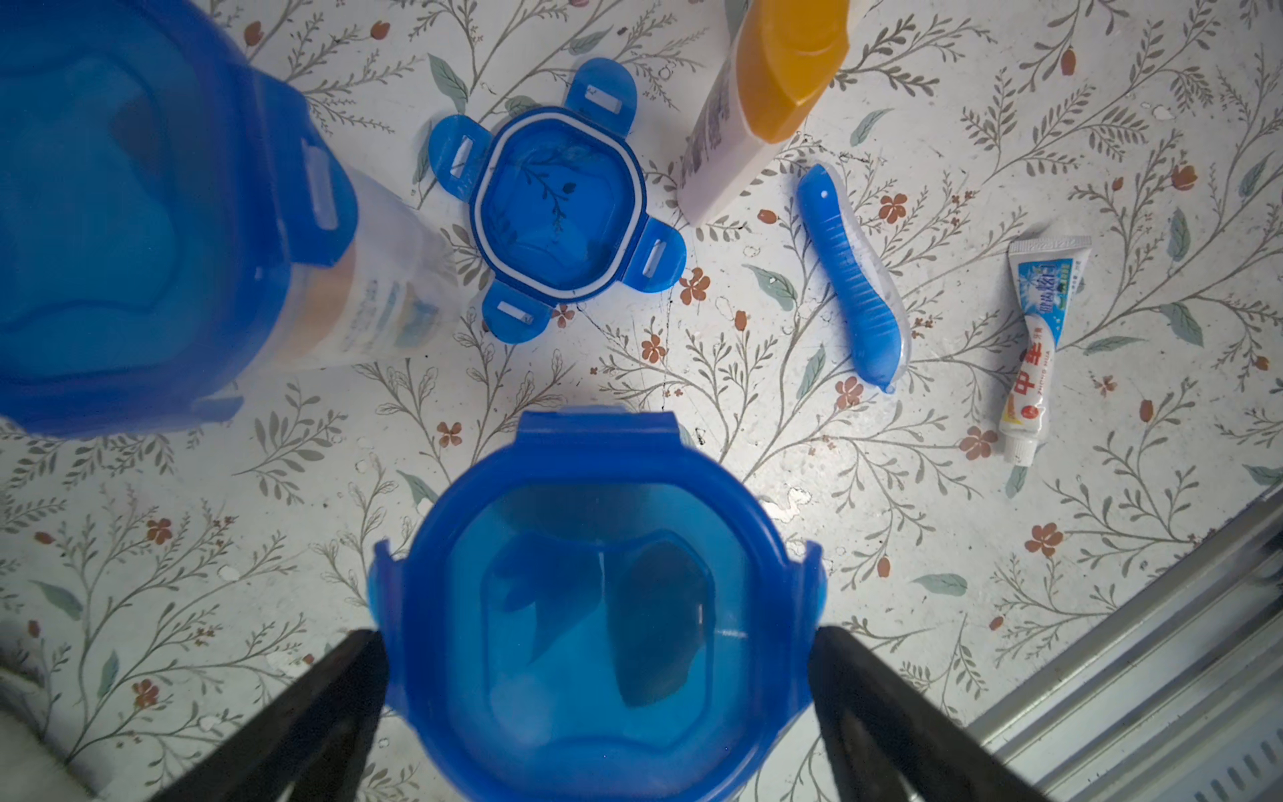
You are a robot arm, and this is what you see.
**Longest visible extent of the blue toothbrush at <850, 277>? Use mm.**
About 105 mm.

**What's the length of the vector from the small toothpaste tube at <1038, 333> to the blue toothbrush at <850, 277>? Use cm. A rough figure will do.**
About 9 cm.

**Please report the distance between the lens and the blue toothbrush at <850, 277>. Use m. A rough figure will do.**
Somewhere near 0.22 m.

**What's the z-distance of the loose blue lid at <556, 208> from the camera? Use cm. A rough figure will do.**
Estimated at 22 cm.

